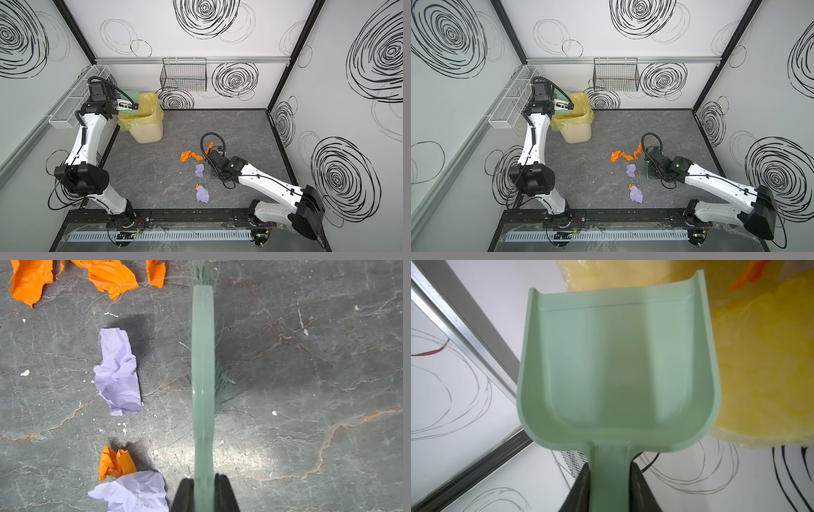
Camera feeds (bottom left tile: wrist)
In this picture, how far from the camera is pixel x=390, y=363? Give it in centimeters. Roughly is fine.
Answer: 18 centimeters
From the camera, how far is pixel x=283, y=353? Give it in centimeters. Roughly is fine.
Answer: 20 centimeters
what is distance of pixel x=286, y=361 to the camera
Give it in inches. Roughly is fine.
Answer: 8 inches
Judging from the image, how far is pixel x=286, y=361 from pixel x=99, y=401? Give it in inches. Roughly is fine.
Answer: 8 inches
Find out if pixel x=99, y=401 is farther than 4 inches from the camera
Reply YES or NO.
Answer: YES
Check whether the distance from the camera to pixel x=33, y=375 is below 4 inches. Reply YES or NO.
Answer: NO
